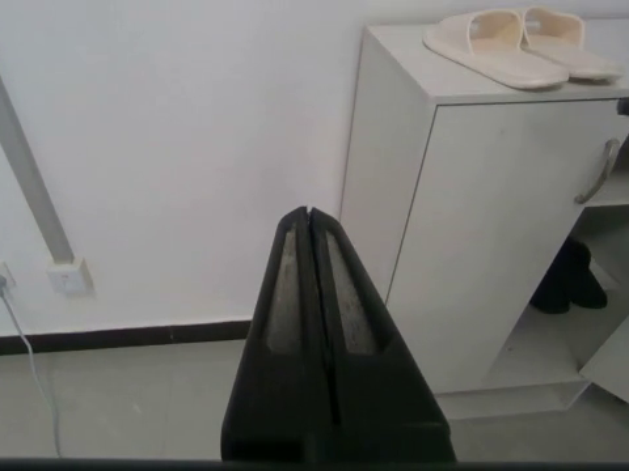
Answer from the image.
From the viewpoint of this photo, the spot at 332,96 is 25.1 in away.
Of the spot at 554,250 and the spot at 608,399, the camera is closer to the spot at 554,250.
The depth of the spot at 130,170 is 25.3 in.
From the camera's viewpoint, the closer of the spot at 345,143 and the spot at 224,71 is the spot at 224,71.
